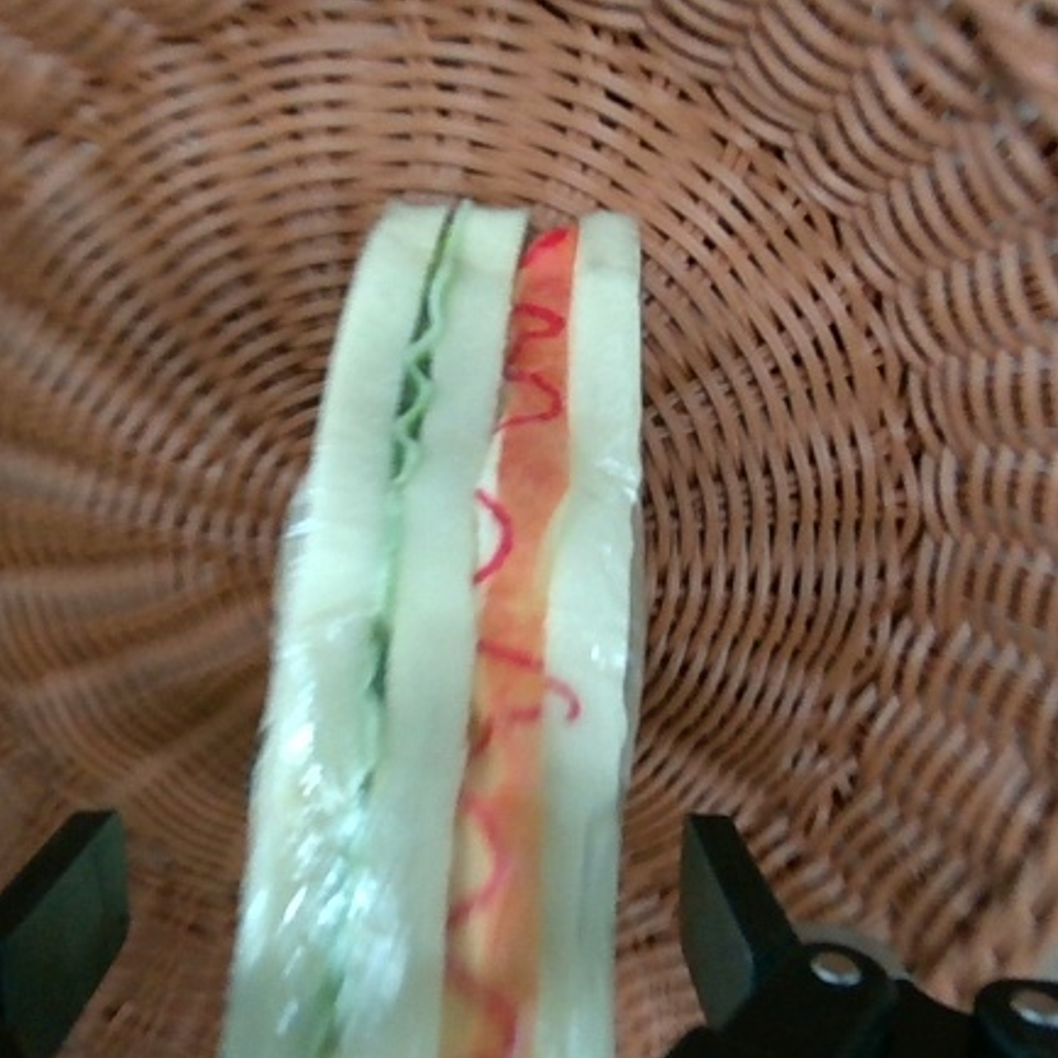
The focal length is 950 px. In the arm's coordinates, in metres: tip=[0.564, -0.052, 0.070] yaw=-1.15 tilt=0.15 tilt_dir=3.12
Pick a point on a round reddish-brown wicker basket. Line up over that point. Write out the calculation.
Round reddish-brown wicker basket: at (42, 184)
Where the gripper would land: (410, 829)
Gap right in the image ~ -0.079 m
Gap up in the image ~ 0.109 m
Image right, in the arm's axes = (cos(yaw), sin(yaw)) = (cos(-1.15), sin(-1.15)) = (0.408, -0.913)
Image up, in the arm's axes = (-sin(yaw), cos(yaw)) = (0.913, 0.408)
Move = gap right * image right + gap up * image up = -0.079 * (0.408, -0.913) + 0.109 * (0.913, 0.408) = (0.067, 0.117) m
New position = tip + move = (0.564, -0.052) + (0.067, 0.117) = (0.631, 0.065) m
Length of the move = sqrt(0.067**2 + 0.117**2) = 0.135 m
Lined up before moving (within 0.02 m)? 0.135 >= 0.02, so no
